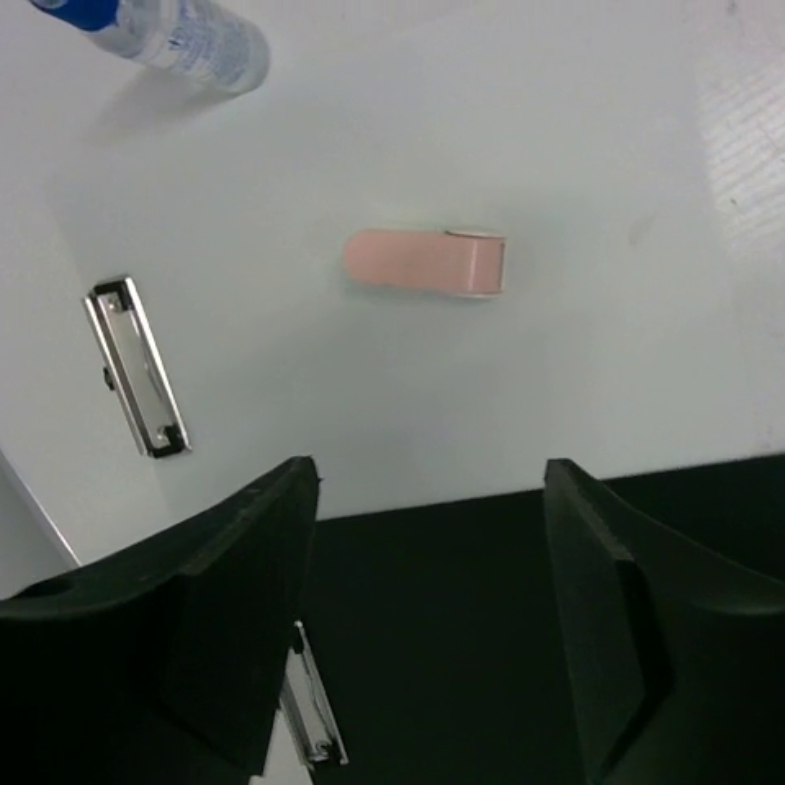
### the black clipboard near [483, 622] or the silver binder clip closer to fingers
black clipboard

